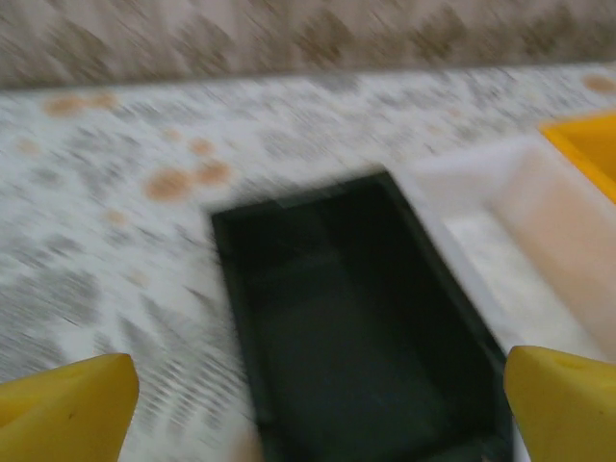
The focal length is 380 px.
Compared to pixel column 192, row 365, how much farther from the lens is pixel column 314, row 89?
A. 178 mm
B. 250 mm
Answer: A.
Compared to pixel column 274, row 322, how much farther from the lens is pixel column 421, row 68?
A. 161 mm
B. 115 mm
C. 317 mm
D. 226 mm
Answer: D.
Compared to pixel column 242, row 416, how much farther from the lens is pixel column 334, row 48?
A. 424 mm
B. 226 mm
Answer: B.
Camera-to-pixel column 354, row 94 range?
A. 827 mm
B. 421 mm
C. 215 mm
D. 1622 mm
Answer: B.
